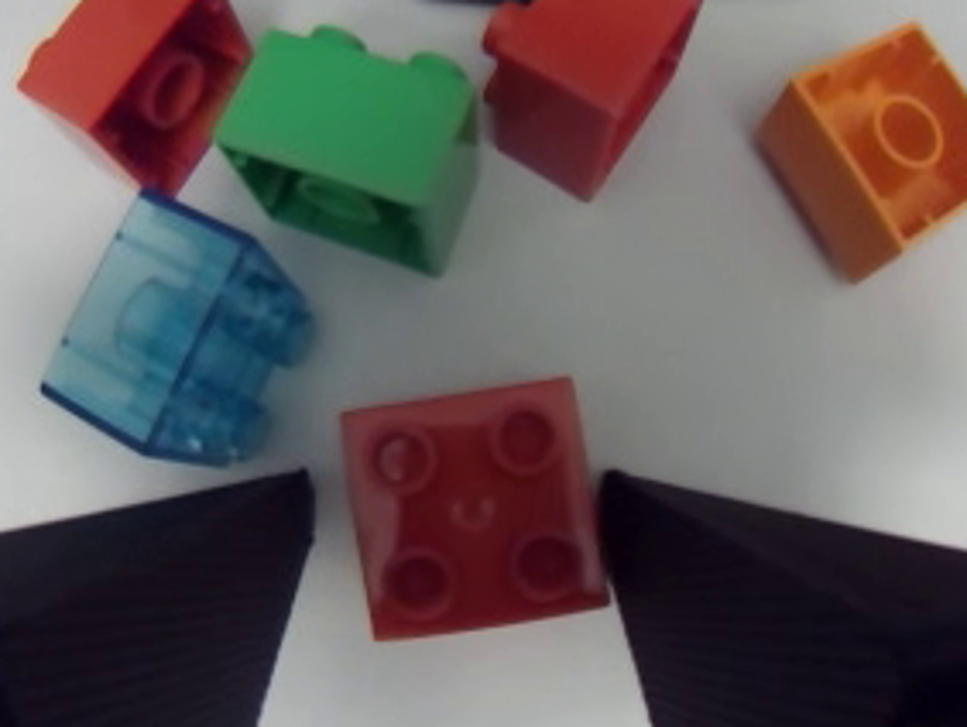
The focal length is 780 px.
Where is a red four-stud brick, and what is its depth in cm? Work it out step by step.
Pixel: (478, 505)
Edge pixels: (354, 528), (591, 492)
Apparent size = √((591 - 354)² + (528 - 492)²) = 240 px
Actual size ≈ 3.1 cm
Distance from the camera = focal length · actual size / apparent size = 780 · 3.1 / 240 = 10.1 cm
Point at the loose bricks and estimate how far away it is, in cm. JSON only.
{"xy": [351, 142], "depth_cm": 9.8}
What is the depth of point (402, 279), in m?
0.13
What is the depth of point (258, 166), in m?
0.11
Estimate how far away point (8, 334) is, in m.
0.13
